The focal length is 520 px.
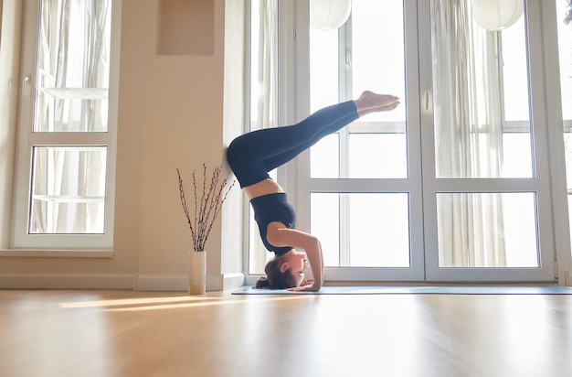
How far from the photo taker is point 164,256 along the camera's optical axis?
337cm

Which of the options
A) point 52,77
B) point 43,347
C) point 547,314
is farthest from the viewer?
point 52,77

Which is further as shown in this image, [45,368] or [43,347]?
[43,347]

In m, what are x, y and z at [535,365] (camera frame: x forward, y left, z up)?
(1.12, -0.53, -0.38)

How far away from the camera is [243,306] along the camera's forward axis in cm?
239

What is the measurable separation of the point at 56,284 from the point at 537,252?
3422mm

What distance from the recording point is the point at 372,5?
4160 millimetres

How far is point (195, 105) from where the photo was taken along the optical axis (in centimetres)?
346

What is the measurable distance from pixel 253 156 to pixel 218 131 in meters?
0.28

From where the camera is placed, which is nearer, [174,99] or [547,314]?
[547,314]

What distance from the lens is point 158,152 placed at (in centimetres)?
343

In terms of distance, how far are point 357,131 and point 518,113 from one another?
4.04ft

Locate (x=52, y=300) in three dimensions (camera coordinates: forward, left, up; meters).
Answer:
(2.67, 1.19, -0.57)

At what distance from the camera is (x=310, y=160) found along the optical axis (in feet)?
13.1

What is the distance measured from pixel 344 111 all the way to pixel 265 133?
58cm

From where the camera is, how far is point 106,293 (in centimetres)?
314

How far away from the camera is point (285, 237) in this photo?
3.24 m

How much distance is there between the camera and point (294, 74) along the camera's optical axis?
4.07 metres

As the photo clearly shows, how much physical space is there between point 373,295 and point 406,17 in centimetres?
227

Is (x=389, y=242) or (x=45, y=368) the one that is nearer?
(x=45, y=368)

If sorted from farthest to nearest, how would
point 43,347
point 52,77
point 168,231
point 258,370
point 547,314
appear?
point 52,77 → point 168,231 → point 547,314 → point 43,347 → point 258,370

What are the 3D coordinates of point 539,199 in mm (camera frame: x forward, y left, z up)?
(3891, -1886, -78)

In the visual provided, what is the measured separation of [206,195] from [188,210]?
152 millimetres
